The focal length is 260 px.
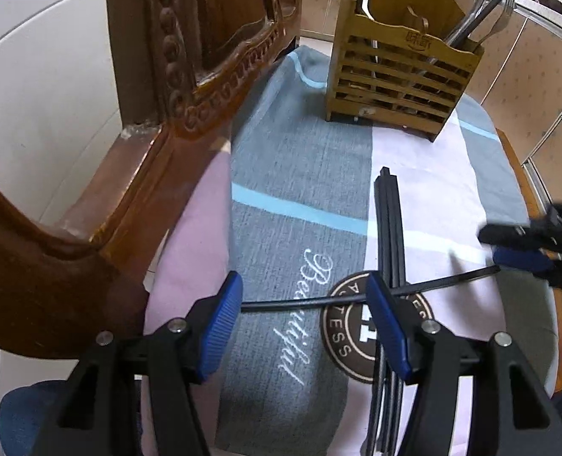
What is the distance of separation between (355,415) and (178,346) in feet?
0.44

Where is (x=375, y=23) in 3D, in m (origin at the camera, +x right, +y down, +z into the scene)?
(0.078, -0.176, 0.162)

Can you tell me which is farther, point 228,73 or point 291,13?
point 291,13

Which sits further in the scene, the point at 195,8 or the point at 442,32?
the point at 442,32

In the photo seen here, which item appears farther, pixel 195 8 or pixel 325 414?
pixel 325 414

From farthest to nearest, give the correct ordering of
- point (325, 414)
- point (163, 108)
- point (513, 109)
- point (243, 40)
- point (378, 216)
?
point (513, 109) > point (378, 216) > point (243, 40) > point (325, 414) > point (163, 108)

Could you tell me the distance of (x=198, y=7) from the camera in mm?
94

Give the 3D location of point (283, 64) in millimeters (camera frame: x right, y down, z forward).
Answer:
(-1, -209, 288)

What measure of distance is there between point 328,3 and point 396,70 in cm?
160.9

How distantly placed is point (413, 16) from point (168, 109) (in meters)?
0.25

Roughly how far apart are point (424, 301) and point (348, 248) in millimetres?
74

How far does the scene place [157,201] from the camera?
118mm

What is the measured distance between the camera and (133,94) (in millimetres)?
94

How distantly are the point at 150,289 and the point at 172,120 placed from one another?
0.281 feet

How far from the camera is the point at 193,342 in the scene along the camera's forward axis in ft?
0.24

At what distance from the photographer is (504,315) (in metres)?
0.15

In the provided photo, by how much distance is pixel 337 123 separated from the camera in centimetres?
27.4

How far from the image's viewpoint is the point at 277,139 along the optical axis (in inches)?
10.18

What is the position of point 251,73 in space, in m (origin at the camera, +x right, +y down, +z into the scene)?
(-0.027, -0.130, 0.193)

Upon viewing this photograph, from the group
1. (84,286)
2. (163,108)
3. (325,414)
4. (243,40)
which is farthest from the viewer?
(243,40)

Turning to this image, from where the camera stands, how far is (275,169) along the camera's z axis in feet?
0.78

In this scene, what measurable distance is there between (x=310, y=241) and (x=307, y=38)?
5.863 feet

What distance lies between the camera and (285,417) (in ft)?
0.44
